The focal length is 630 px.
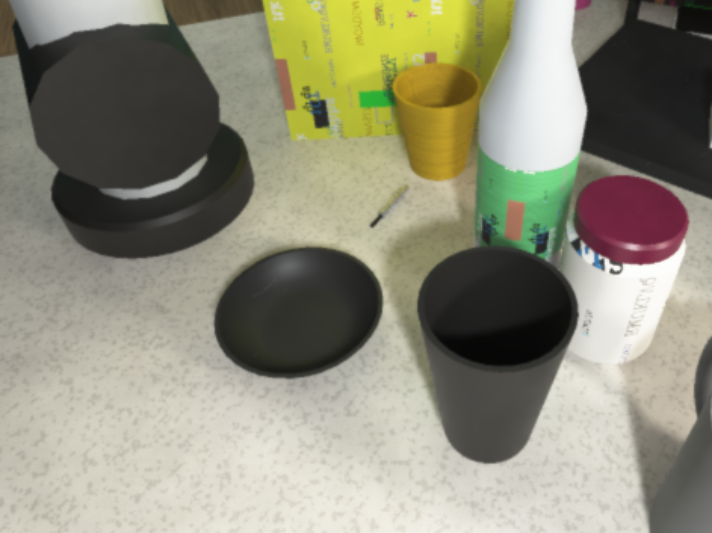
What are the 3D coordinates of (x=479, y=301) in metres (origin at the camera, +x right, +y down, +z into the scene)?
(0.067, 0.018, 0.331)

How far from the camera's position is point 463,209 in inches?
19.07

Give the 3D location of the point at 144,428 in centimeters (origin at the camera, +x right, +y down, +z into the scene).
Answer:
(-11.7, 9.0, 38.8)

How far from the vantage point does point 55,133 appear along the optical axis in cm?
39.8

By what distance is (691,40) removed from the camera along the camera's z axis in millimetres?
605

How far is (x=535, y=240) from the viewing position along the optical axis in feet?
1.22

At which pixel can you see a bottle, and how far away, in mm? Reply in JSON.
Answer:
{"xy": [534, 104], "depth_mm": 307}

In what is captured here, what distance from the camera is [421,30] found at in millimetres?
482

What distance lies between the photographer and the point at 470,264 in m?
0.31

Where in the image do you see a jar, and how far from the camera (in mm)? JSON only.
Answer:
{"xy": [622, 263], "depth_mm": 313}

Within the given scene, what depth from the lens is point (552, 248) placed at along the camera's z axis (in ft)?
1.26

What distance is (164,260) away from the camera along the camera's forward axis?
0.48 metres
